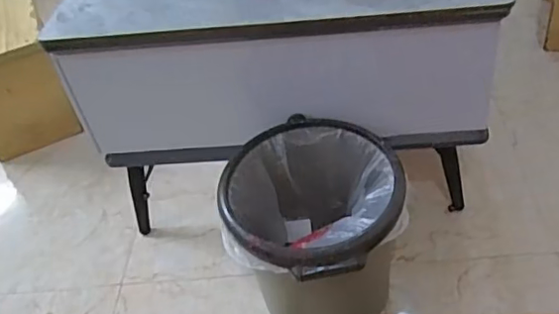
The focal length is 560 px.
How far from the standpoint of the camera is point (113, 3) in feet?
2.978

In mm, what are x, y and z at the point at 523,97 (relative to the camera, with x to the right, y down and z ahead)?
(586, -142, 1304)

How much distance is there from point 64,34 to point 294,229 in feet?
1.579

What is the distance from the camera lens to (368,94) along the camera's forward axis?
44.96 inches

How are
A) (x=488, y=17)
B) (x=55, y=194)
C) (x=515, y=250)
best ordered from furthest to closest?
(x=55, y=194)
(x=515, y=250)
(x=488, y=17)

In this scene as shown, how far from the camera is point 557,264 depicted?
0.991 m

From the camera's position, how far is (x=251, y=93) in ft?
3.709

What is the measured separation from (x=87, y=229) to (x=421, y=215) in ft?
2.263

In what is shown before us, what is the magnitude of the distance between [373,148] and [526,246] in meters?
0.383

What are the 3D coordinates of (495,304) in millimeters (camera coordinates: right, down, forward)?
(364, 247, 946)

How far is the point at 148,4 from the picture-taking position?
2.940 ft

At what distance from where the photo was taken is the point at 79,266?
1163 millimetres

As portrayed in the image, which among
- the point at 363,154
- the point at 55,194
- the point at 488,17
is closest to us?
the point at 488,17

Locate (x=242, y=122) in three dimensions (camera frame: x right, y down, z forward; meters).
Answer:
(-0.073, -0.072, 1.152)

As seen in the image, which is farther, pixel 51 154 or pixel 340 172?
pixel 51 154

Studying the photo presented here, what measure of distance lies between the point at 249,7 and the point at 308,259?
382 mm

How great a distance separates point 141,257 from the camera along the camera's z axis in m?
1.150

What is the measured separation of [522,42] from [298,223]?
0.849 metres

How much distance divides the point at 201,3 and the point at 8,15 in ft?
2.350

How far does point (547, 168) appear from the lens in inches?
45.27

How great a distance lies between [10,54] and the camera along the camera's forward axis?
49.84 inches

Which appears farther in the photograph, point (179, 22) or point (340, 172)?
point (340, 172)
